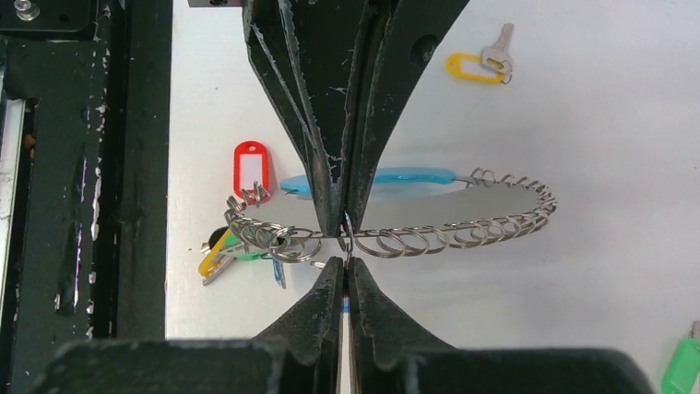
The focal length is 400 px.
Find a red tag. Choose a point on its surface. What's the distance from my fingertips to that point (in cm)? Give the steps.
Where the fingertips would meet: at (345, 265), depth: about 14.9 cm
Red tag: at (250, 159), depth: about 26.9 cm
Ahead = object depth - fingertip depth = 26.9 - 14.9 = 12.0 cm
Right of the fingertips: about -6.6 cm
Down from the fingertips: about -5.8 cm
Straight-line distance = sqrt(ahead^2 + right^2 + down^2) = sqrt(12.0^2 + (-6.6)^2 + (-5.8)^2) = 14.9 cm
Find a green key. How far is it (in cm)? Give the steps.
Location: (684, 367)
Opposite edges: (670, 364), (697, 377)
Apparent span = sqrt((697 - 670)^2 + (377 - 364)^2) = 30 px
Physical span: about 2.0 cm
Depth = focal length * physical span / apparent span = 400 * 2.0 / 30 = 26.7 cm
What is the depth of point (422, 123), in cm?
29.6
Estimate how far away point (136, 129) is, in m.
0.27
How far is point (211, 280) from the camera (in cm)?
24.9
